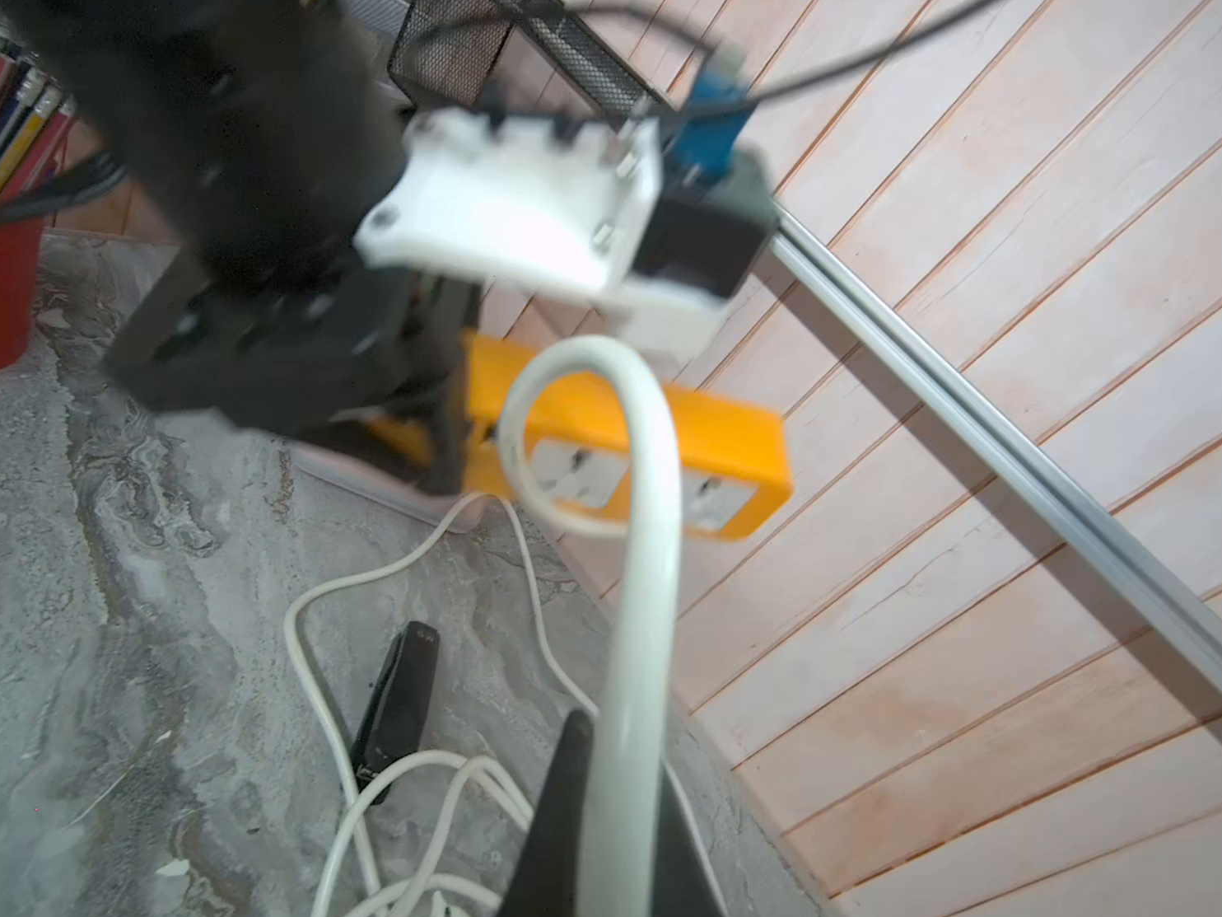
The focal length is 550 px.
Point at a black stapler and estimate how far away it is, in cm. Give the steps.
Position in the image: (399, 700)
Opposite edges: (370, 698), (426, 719)
Size in pixels = √((426 − 370)² + (719 − 698)²) = 60 px
Real size ≈ 4.0 cm
Distance from the camera = focal length × real size / size in pixels = 550 × 4.0 / 60 = 36.7 cm
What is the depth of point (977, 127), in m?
0.421
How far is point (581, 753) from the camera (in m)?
0.080
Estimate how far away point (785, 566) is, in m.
0.531
